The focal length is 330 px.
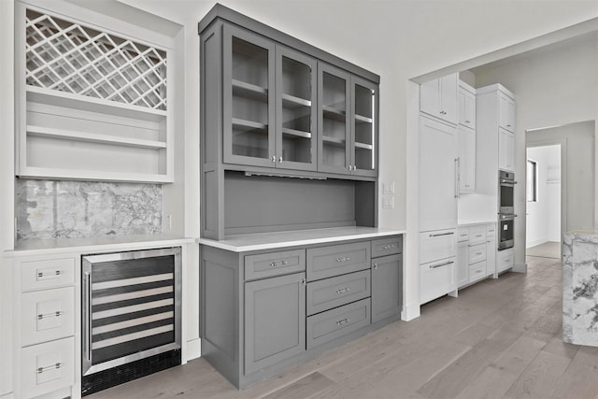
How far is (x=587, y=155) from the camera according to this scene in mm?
5234

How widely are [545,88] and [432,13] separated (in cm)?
338

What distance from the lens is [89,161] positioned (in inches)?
92.9

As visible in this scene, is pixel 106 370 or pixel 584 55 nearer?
pixel 106 370

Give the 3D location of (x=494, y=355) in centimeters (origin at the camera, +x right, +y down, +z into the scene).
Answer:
(141, 113, 239)

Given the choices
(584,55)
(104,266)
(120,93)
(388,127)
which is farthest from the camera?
(584,55)

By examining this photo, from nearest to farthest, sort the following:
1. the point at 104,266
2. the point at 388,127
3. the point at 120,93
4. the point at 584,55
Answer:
the point at 104,266 → the point at 120,93 → the point at 388,127 → the point at 584,55

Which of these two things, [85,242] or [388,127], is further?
[388,127]

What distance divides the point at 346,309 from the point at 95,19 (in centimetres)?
272

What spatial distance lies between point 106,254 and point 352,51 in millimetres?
2713

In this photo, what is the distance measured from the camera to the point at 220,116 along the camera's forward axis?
2.24 m

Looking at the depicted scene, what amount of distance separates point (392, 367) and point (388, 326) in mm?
757

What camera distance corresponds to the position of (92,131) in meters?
2.36

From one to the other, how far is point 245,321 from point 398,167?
201 cm

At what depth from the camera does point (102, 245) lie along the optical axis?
1.95m

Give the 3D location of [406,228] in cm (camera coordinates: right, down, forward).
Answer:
(102, 27, 312)

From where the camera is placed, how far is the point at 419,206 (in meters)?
3.23

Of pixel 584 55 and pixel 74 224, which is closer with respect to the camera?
pixel 74 224

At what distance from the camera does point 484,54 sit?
2545 millimetres

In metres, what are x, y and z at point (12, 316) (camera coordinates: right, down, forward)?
(-1.47, 0.60, 1.70)

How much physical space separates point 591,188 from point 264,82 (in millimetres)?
5697

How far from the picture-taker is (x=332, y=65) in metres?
2.91

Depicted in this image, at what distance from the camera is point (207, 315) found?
2.34 metres
